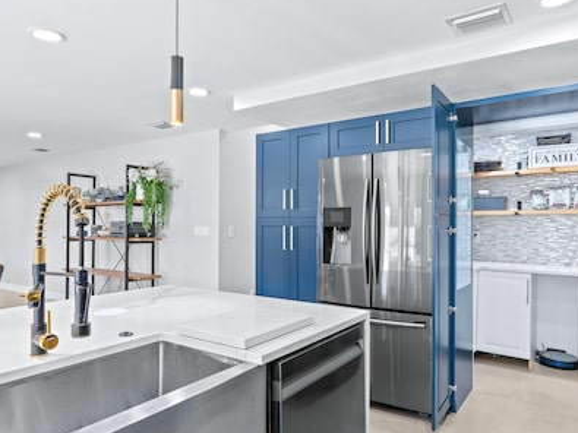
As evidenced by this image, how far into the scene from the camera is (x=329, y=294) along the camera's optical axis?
326cm

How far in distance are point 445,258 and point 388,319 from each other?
0.57 meters

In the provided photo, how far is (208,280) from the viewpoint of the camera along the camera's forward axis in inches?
207

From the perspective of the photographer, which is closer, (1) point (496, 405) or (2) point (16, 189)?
(1) point (496, 405)

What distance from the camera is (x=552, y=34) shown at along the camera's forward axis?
7.97ft

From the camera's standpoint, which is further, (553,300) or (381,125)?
(553,300)

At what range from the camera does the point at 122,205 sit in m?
6.32

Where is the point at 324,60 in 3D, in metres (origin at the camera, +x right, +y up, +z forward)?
(0.25, 1.09, 3.06)

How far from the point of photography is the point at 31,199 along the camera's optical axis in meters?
8.05

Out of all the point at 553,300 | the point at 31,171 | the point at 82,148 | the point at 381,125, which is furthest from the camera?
the point at 31,171

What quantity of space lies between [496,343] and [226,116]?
3.48 m

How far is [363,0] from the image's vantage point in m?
2.26

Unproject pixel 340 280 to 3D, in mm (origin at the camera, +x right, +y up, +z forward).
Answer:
(382, -474, 3224)

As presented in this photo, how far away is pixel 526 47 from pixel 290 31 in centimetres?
137

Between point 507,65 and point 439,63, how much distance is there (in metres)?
0.41

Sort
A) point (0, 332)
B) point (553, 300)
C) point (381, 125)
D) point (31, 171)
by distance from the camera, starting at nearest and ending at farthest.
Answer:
point (0, 332) → point (381, 125) → point (553, 300) → point (31, 171)

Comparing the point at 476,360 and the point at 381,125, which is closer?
the point at 381,125

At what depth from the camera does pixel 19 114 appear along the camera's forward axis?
462 cm

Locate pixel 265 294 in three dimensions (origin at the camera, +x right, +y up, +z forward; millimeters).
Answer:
(-213, -723, 4005)

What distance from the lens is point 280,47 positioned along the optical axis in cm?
284

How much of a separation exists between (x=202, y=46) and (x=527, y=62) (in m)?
2.04

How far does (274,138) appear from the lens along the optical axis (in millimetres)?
3932

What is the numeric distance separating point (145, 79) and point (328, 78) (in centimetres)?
146
